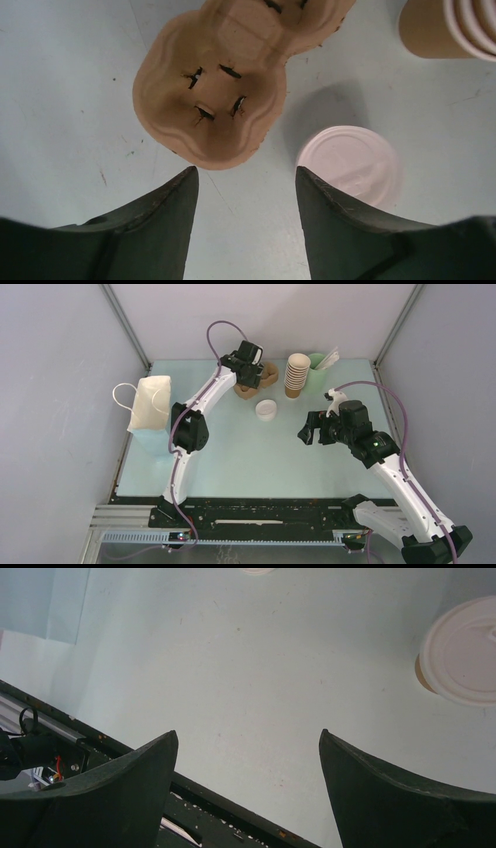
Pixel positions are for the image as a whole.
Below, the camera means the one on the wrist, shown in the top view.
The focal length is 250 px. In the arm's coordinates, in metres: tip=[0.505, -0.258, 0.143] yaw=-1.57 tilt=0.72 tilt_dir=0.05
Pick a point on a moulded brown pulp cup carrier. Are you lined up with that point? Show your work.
Moulded brown pulp cup carrier: at (214, 111)
Where the gripper would land if it went straight down: (249, 155)
Offset right in the picture ≈ -0.034 m
Offset up in the picture ≈ 0.031 m
Picture right, in the arm's axes = (cos(yaw), sin(yaw)) = (cos(-1.57), sin(-1.57)) = (0.001, -1.000)
Picture up, in the arm's axes = (-sin(yaw), cos(yaw)) = (1.000, 0.001)
Move = offset right * picture right + offset up * picture up = -0.034 * (0.001, -1.000) + 0.031 * (1.000, 0.001) = (0.031, 0.034) m
Goal = tip + move = (0.505, -0.258) + (0.031, 0.034) = (0.536, -0.224) m
Distance to move = sqrt(0.031^2 + 0.034^2) = 0.046 m
Lined up (within 0.02 m)? 0.046 >= 0.02, so no
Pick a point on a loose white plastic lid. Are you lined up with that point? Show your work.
Loose white plastic lid: at (349, 164)
Where the gripper would land if it went straight down: (249, 155)
Offset right in the picture ≈ 0.093 m
Offset up in the picture ≈ -0.020 m
Picture right, in the arm's axes = (cos(yaw), sin(yaw)) = (cos(-1.57), sin(-1.57)) = (0.001, -1.000)
Picture up, in the arm's axes = (-sin(yaw), cos(yaw)) = (1.000, 0.001)
Move = offset right * picture right + offset up * picture up = 0.093 * (0.001, -1.000) + (-0.020) * (1.000, 0.001) = (-0.020, -0.093) m
Goal = tip + move = (0.505, -0.258) + (-0.020, -0.093) = (0.485, -0.351) m
Distance to move = sqrt((-0.020)^2 + (-0.093)^2) = 0.095 m
Lined up (within 0.02 m)? 0.095 >= 0.02, so no
